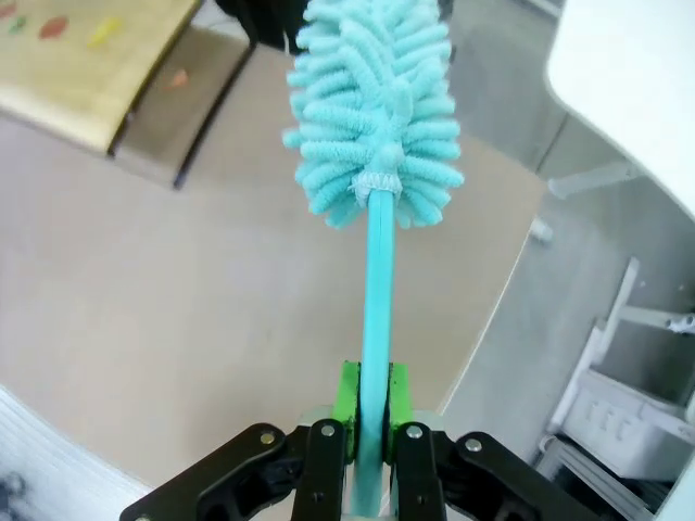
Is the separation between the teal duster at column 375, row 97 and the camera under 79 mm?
No

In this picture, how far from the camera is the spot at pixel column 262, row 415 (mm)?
443

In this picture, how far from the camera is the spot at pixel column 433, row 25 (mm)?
144

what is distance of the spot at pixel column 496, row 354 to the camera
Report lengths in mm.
1141

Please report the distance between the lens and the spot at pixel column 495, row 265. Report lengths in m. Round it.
0.41

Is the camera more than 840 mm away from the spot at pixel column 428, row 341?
No

